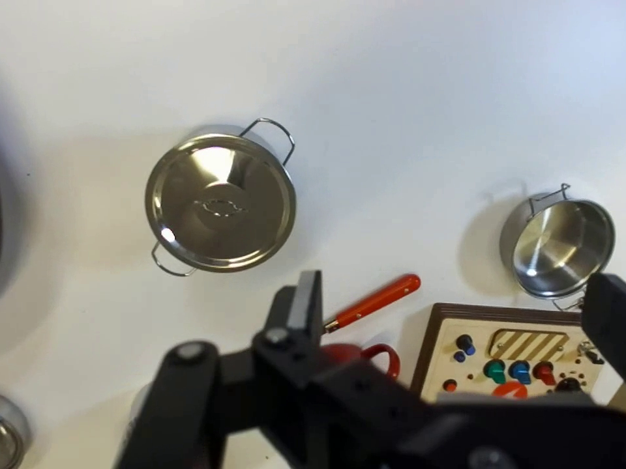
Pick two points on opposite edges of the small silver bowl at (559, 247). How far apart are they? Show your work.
Actual size ~ 9.4 cm
Edge pixels: (515, 279), (596, 203)
Size in pixels = sqrt((596 - 515)**2 + (279 - 203)**2) = 111 px
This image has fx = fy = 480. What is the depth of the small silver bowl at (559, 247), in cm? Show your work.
Distance from the camera = focal length * actual size / size in pixels = 480 * 9.4 / 111 = 40.6 cm
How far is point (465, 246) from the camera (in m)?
0.442
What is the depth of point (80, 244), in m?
0.384
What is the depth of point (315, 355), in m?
0.109
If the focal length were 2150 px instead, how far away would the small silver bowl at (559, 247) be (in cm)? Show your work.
Distance from the camera = focal length * actual size / size in pixels = 2150 * 9.4 / 111 = 182.1 cm
